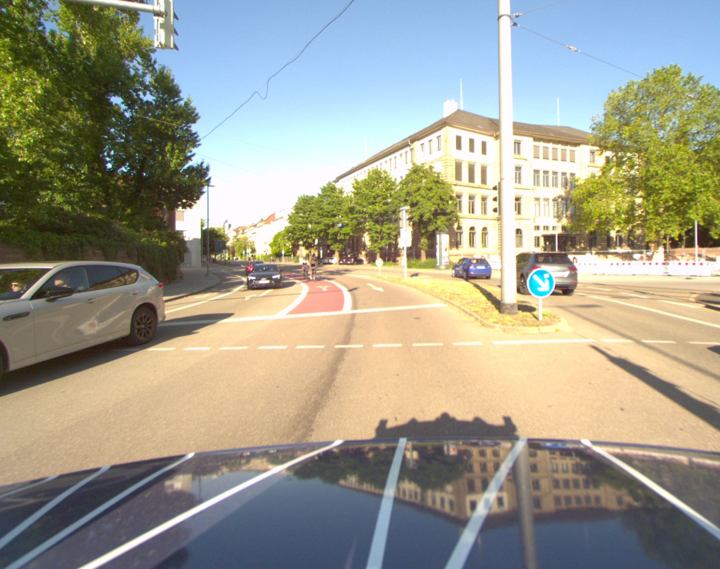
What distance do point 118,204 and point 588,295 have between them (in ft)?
93.8

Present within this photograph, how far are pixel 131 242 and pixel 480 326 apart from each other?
18.8 meters

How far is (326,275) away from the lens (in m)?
32.6

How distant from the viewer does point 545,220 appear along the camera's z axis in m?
50.8

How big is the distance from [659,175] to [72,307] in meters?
41.6

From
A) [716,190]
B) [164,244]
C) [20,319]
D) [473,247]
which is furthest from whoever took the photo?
[473,247]

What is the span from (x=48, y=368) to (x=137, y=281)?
95.7 inches

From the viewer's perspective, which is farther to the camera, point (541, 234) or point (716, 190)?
point (541, 234)

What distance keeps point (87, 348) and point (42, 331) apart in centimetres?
84

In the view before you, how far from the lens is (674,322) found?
7704 mm

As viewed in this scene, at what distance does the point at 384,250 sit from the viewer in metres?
63.1

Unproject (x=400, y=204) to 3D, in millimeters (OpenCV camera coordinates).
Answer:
(4777, -9105, 39560)

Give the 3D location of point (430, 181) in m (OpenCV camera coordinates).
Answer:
(8.26, -11.68, 38.97)

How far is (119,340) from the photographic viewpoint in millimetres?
7023

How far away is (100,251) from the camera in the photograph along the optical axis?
56.8 ft

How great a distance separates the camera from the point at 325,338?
25.8ft

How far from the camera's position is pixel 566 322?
7.76 meters

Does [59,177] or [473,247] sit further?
[473,247]

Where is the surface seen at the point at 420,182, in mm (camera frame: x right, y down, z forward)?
(6979, -11587, 38987)

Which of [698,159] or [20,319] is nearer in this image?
[20,319]

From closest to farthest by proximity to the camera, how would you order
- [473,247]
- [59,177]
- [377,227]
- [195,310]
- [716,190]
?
[195,310]
[59,177]
[716,190]
[473,247]
[377,227]

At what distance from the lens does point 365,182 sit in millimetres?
51397

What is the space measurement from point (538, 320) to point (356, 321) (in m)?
4.57
